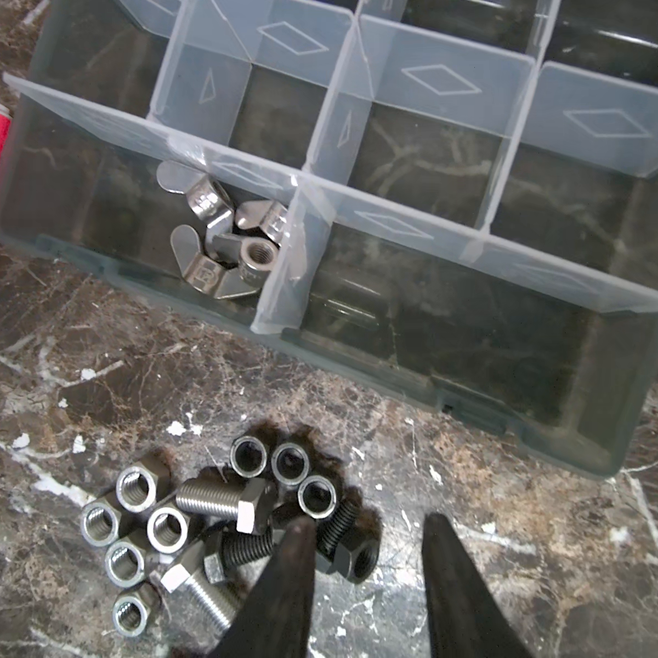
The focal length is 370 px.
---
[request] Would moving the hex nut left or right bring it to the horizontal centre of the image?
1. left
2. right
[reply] 2
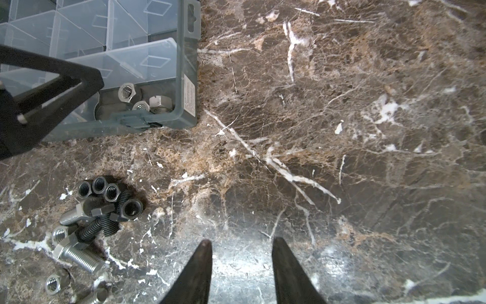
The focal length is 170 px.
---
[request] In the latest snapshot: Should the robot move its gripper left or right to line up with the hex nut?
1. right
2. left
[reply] 2
